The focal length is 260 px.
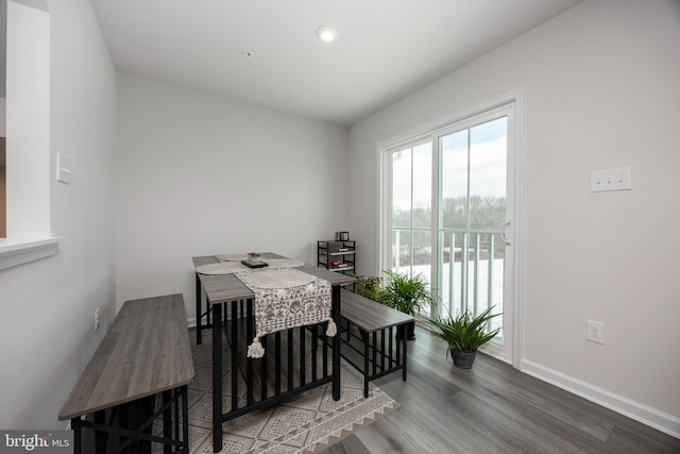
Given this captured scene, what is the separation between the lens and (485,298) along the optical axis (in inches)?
89.6

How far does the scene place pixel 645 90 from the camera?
56.7 inches

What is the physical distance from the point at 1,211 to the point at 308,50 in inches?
144

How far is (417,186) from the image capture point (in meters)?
2.98

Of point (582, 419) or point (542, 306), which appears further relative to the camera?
point (542, 306)

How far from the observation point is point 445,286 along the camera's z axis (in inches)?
102

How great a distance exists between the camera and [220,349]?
127 cm

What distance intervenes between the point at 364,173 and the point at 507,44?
6.47 ft

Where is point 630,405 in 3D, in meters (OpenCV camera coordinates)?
(1.66, 1.02, 1.49)

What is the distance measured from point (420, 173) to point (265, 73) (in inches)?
73.8

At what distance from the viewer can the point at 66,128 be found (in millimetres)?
1321

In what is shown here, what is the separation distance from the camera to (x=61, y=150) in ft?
4.14

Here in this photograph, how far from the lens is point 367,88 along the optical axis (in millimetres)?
2756

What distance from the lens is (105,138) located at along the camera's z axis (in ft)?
6.88

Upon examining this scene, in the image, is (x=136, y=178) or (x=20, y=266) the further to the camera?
(x=136, y=178)

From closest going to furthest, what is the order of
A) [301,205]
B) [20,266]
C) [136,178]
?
[20,266], [136,178], [301,205]

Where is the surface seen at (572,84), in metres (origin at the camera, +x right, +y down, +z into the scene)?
(1.51, -0.92, 1.70)

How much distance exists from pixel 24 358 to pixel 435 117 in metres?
3.06

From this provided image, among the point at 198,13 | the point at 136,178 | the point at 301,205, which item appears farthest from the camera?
the point at 301,205

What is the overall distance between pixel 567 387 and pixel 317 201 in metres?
3.01

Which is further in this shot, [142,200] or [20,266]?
[142,200]

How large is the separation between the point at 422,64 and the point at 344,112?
4.19 ft

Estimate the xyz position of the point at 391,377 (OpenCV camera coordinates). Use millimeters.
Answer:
(375, 1097, 1905)
